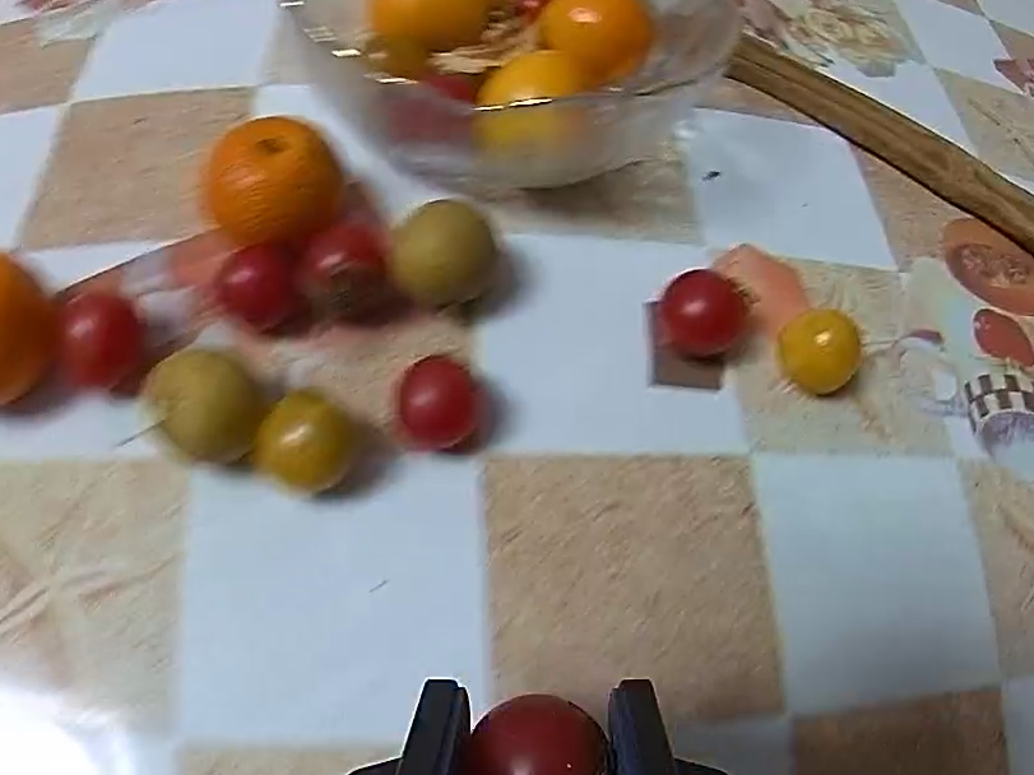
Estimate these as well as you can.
If we cropped this photo down to only its right half, would the yellow tomato at (819, 346) still be in it?

yes

With only rightward moves allowed in the camera's view, which of the yellow tomato at (819, 346) or the red cherry tomato at (436, 393) should be moved to close the gap between them?

the red cherry tomato

